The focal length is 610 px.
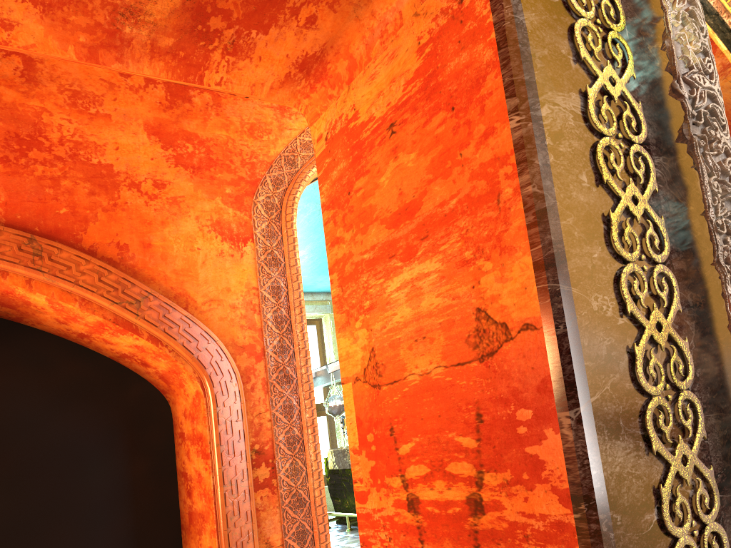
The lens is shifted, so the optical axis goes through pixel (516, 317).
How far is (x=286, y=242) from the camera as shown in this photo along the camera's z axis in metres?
4.29

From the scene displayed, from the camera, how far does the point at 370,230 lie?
1.99 metres

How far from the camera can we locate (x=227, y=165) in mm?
4188

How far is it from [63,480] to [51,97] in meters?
2.37

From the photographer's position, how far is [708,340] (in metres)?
1.74

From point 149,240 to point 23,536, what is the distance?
1.95 m

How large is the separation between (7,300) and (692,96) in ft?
12.8

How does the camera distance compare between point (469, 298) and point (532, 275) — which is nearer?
point (532, 275)

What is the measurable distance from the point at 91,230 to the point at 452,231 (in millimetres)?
3038

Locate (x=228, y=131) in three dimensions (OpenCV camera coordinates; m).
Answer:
(-2.00, -1.30, 4.24)

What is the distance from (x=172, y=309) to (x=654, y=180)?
10.6ft

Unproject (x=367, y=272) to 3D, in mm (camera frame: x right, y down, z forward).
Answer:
(-478, -147, 2007)

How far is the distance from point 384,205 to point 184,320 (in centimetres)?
250

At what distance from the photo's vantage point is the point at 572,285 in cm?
141

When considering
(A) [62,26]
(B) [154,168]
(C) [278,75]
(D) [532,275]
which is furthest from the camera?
(B) [154,168]

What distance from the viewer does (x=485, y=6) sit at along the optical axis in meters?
1.53

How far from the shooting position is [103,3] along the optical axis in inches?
64.2

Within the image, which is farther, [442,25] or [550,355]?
[442,25]

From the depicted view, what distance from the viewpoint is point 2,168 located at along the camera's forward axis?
3370 millimetres

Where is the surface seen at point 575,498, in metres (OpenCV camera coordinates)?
(0.15, 0.40, 1.34)

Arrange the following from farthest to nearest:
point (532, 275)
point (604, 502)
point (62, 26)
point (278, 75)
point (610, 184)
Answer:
point (278, 75) > point (62, 26) > point (610, 184) > point (532, 275) > point (604, 502)

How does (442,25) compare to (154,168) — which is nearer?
(442,25)

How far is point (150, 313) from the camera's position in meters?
3.67
